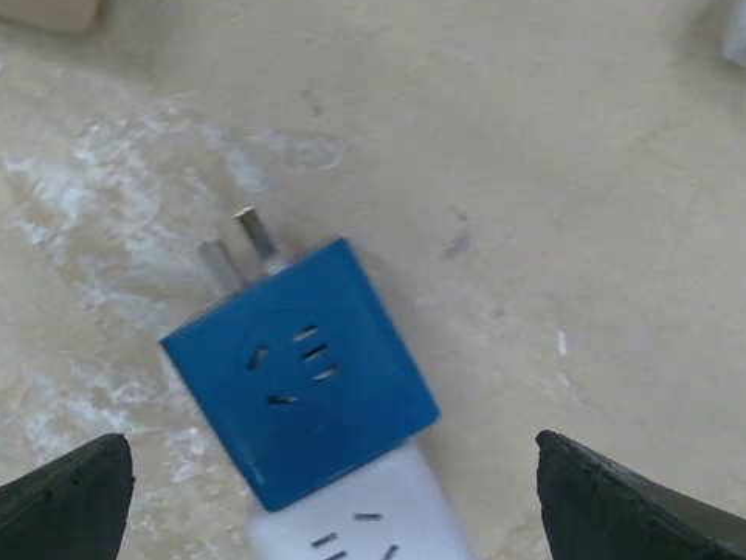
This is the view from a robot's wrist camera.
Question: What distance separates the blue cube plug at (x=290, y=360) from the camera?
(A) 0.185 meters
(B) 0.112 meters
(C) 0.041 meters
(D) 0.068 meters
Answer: A

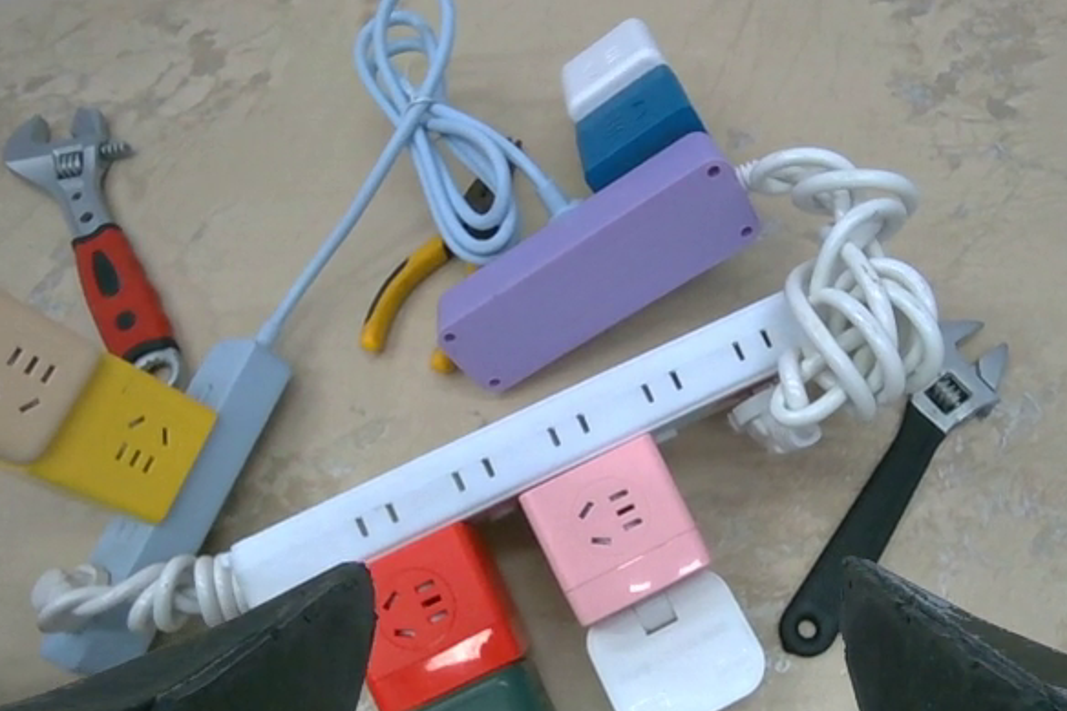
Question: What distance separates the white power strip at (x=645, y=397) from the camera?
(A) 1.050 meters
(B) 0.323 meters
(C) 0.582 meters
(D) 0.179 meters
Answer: B

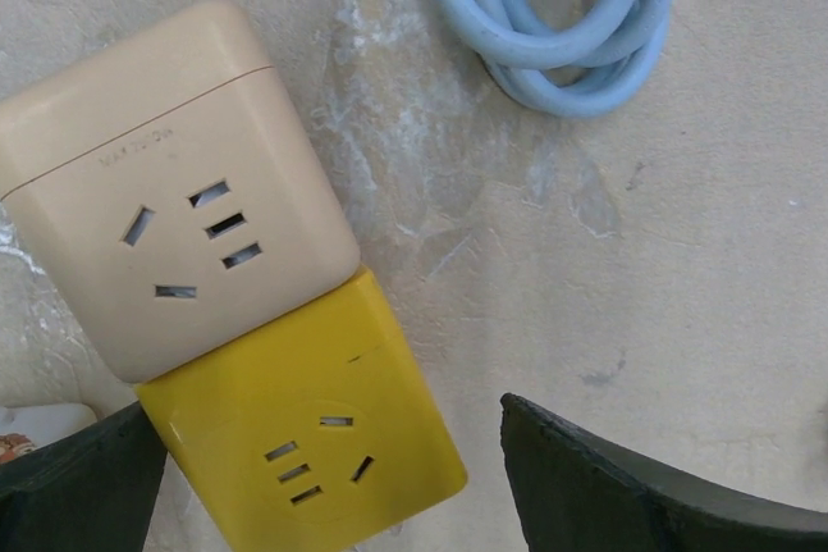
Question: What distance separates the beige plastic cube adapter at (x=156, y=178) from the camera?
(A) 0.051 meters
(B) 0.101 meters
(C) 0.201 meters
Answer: B

